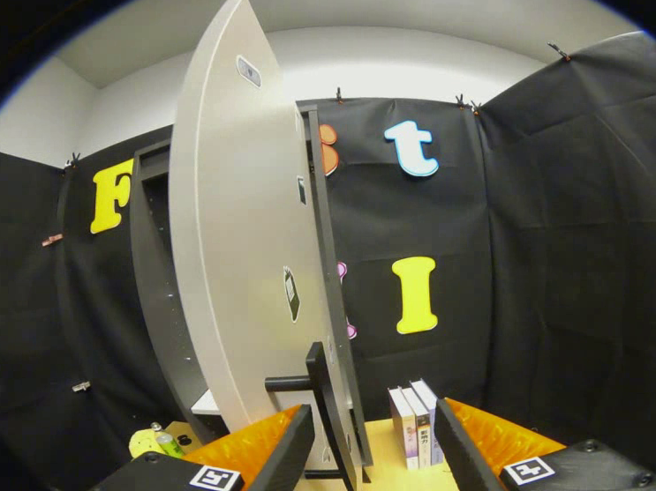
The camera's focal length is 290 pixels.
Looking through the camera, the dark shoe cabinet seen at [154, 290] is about 19.1 inches away.
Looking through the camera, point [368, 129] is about 39.3 inches away.
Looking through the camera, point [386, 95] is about 40.6 inches away.
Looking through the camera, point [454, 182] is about 38.7 inches away.
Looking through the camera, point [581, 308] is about 22.0 inches away.
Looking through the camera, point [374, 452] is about 22.3 inches away.
